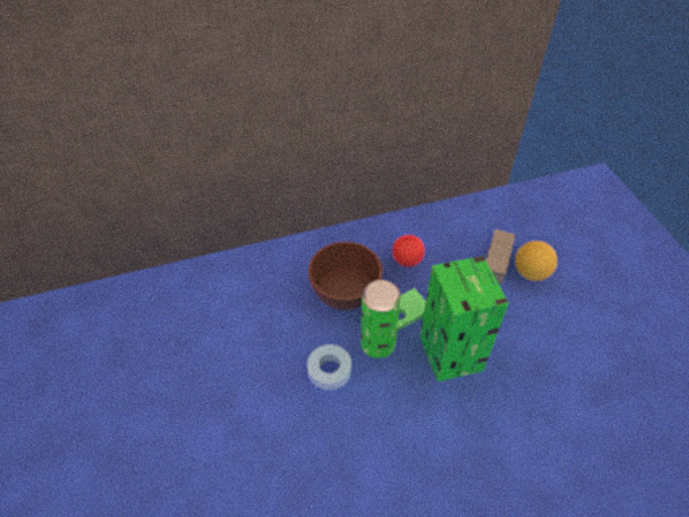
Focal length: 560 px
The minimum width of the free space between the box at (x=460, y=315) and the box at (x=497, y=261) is 10.6 cm.
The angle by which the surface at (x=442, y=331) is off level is 90°.
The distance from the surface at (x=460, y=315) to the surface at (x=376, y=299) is 12.1 cm.
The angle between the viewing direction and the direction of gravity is 40°.
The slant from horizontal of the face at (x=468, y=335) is 90°.
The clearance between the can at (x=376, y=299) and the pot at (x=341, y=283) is 3.5 cm.
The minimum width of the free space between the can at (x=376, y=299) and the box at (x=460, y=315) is 4.1 cm.
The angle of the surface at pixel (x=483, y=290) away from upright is 90°.
